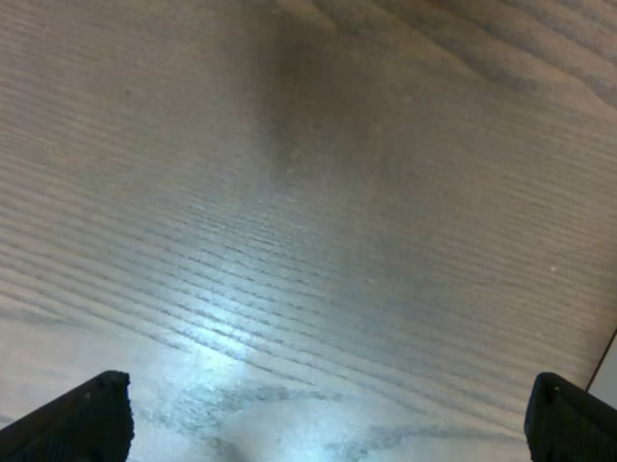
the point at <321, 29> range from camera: 229 mm
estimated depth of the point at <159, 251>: 244 mm
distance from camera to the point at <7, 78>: 230 mm
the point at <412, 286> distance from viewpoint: 249 mm
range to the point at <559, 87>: 235 mm
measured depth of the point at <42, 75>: 231 mm
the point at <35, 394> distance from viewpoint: 254 mm
